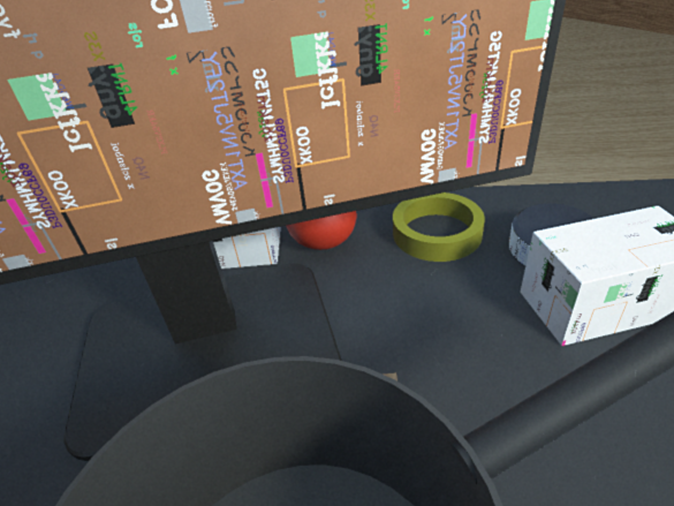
- deeper object, the spot at pixel (139, 273) vs the box @ (614, 273): spot at pixel (139, 273)
- which nearer the monitor @ (231, 148) vs the spot at pixel (167, 429): spot at pixel (167, 429)
- the spot at pixel (20, 29) range from camera (cm): 25.5
- Distance (the monitor @ (231, 148), the box @ (614, 273)) (cm): 29.7
- shallower of the spot at pixel (218, 489) and the spot at pixel (667, 241): spot at pixel (218, 489)
- sensor-to-spot at pixel (562, 180) distance (cm): 181.9
- line length the spot at pixel (139, 273) to the spot at pixel (20, 29) (cm): 30.8
